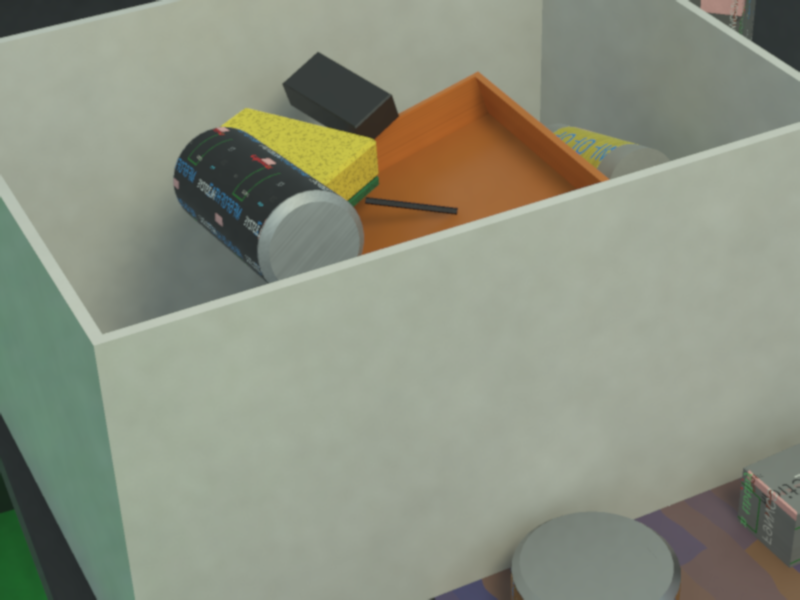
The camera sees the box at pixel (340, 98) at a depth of 98.1 cm.
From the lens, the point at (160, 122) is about 102.2 cm away.
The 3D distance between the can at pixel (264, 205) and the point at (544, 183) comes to 19.8 cm.
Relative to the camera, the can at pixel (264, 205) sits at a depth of 79.5 cm.
